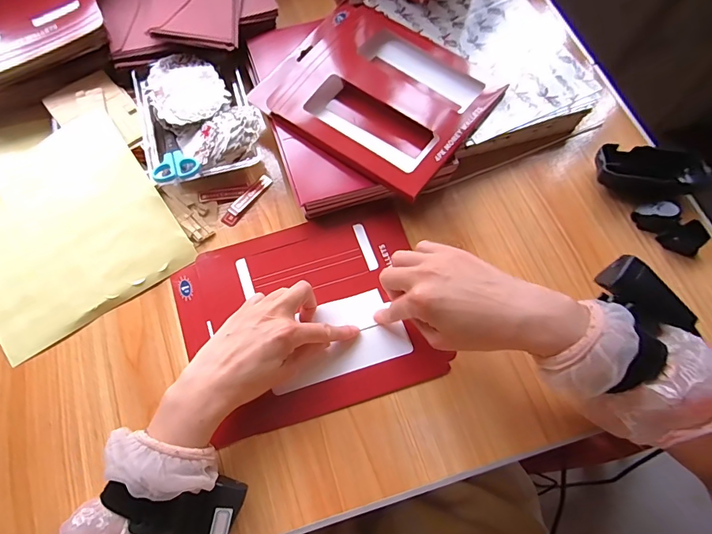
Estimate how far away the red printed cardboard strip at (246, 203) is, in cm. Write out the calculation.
Endpoints: (268, 175), (224, 223)
True size ~ 7.5 cm
Size in the image = sqrt((268 - 224)**2 + (223 - 175)**2) = 65 px
Focal length ~ 400 px
Distance = focal length * true size / size in the image = 400 * 7.5 / 65 = 46.2 cm
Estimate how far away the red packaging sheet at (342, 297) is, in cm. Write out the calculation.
Endpoints: (178, 319), (408, 246)
True size ~ 25.1 cm
Size in the image = sqrt((408 - 178)**2 + (319 - 246)**2) = 241 px
Distance = focal length * true size / size in the image = 400 * 25.1 / 241 = 41.7 cm
